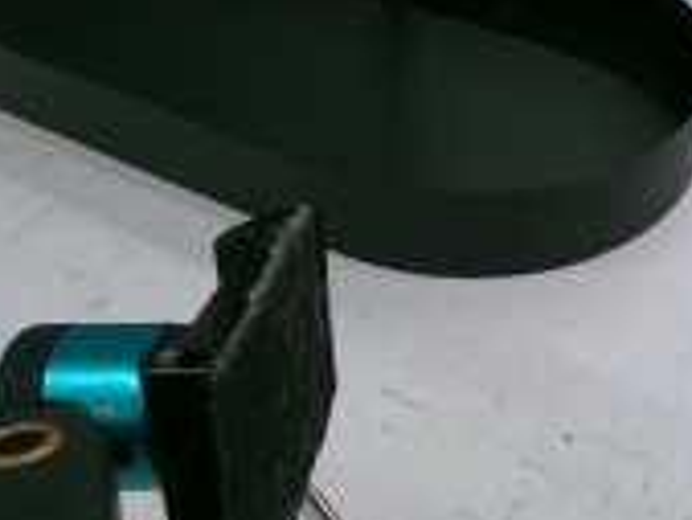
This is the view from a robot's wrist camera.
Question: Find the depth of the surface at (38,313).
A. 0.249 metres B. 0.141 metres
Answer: A.

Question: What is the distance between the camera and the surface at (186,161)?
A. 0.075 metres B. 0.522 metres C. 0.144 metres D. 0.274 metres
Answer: D.

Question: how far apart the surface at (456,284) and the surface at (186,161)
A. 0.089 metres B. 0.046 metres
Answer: A.

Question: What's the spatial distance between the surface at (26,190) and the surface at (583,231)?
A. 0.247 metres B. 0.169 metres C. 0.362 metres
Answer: B.

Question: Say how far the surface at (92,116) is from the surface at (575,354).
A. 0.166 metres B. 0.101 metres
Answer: A.

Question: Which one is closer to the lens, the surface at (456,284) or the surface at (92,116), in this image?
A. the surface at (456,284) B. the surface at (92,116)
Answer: A.

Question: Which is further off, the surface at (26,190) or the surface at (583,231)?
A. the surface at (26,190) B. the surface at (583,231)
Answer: A.

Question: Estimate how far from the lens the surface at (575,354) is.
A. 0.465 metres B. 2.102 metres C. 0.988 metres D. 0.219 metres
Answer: D.

